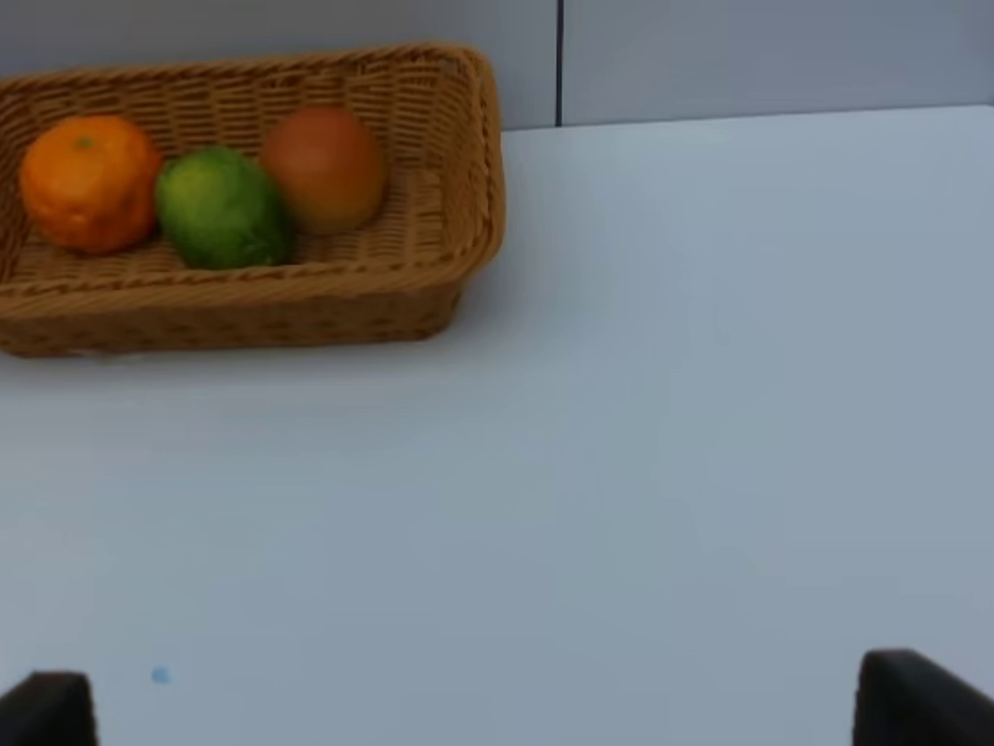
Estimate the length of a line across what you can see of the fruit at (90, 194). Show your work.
Real size: about 7.2 cm
Opposite edges: (90, 116), (90, 253)
Size in the image = 253 - 116 = 137 px
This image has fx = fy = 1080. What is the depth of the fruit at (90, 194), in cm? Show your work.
Depth = focal length * real size / size in the image = 1080 * 7.2 / 137 = 56.8 cm
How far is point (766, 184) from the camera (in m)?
0.616
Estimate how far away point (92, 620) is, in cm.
44.8
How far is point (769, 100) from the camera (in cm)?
65.2
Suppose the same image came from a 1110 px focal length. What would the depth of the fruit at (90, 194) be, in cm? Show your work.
Depth = focal length * real size / size in the image = 1110 * 7.2 / 137 = 58.3 cm
